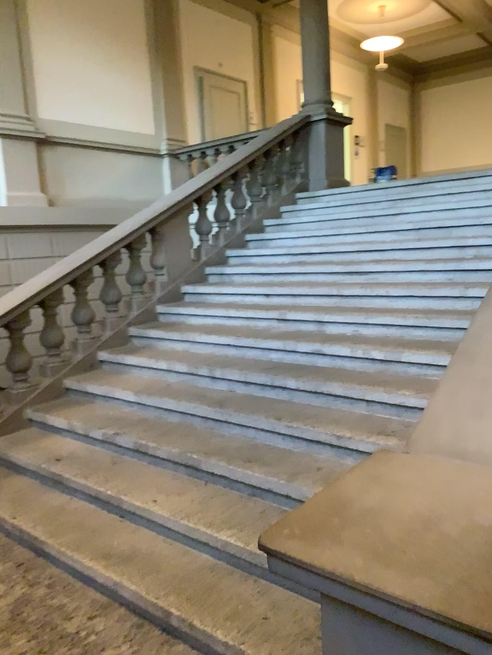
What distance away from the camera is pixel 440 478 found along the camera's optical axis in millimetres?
1325

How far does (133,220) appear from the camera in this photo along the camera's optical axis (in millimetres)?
4887

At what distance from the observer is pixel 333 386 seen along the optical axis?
3178mm

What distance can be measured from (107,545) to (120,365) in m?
1.81

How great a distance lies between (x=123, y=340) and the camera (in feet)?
15.4

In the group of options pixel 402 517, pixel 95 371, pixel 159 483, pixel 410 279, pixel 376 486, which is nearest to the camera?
pixel 402 517

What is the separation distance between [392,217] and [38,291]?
3.11m

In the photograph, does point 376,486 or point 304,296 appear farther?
point 304,296

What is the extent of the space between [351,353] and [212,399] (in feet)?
3.02

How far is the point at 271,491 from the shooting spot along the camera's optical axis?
8.52 feet

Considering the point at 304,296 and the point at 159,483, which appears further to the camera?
the point at 304,296

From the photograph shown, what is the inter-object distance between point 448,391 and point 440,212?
11.2ft

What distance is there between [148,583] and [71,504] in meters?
0.92

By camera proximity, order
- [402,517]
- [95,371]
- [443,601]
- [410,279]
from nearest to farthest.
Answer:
[443,601] < [402,517] < [410,279] < [95,371]

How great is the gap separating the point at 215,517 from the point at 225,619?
0.54 m

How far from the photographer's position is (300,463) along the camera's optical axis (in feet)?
8.91

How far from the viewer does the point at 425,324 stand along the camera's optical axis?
11.1ft

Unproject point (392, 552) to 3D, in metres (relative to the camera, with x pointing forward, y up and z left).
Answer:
(1.03, -0.44, -0.28)

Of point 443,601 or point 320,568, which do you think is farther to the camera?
point 320,568

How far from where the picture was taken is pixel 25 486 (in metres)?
3.33

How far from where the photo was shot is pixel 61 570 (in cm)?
268

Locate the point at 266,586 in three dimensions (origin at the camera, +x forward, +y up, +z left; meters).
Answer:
(2.25, -1.10, -0.09)

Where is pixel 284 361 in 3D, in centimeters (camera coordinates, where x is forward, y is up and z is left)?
(357, -26, -26)
